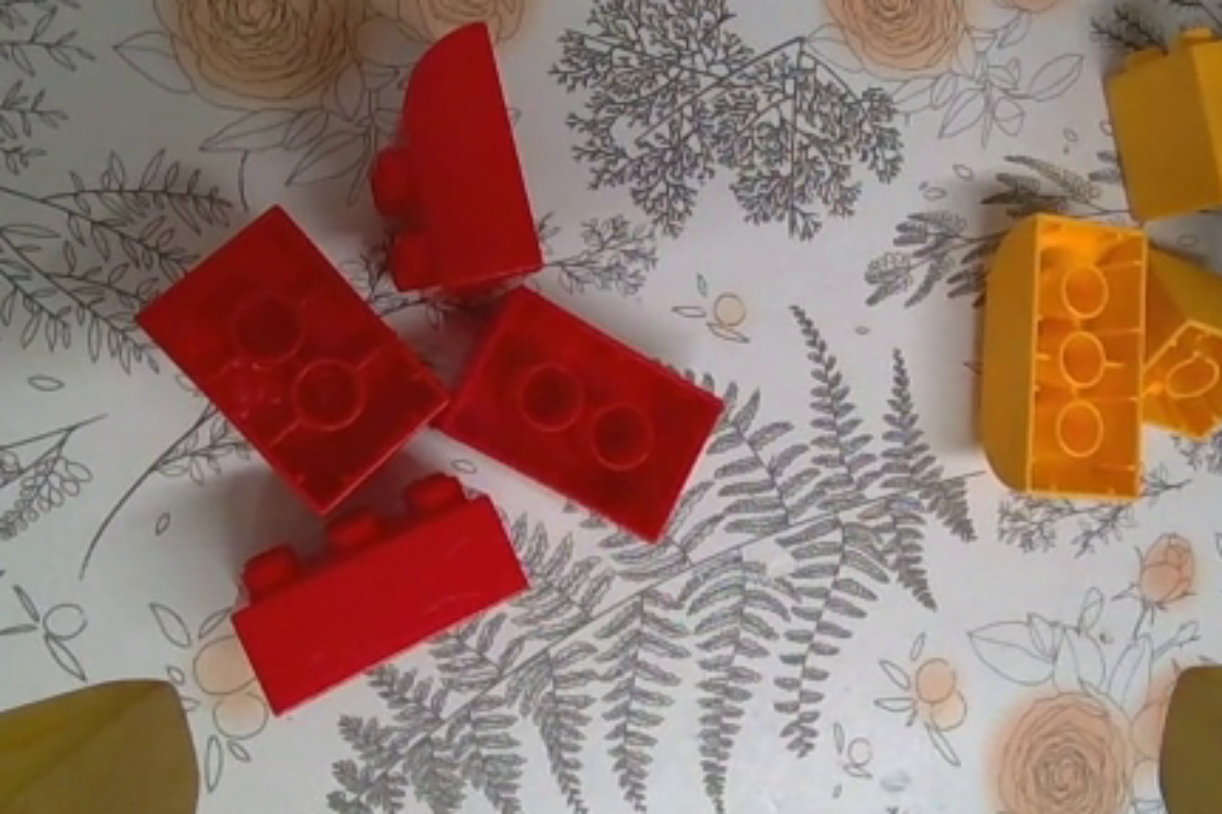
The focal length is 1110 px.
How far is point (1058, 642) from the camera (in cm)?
27.0
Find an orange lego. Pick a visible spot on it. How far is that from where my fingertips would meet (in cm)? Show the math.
Where the fingertips would meet: at (677, 723), depth ≈ 9.4 cm
Orange lego: at (1064, 282), depth ≈ 25.6 cm
Ahead = object depth − fingertip depth = 25.6 − 9.4 = 16.2 cm
Right of the fingertips ≈ 9.3 cm
Down from the fingertips ≈ -4.3 cm
Total distance = √(ahead² + right² + down²) = √(16.2² + 9.3² + (-4.3)²) = 19.2 cm
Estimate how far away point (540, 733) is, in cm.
22.8
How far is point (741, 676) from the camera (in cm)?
24.3
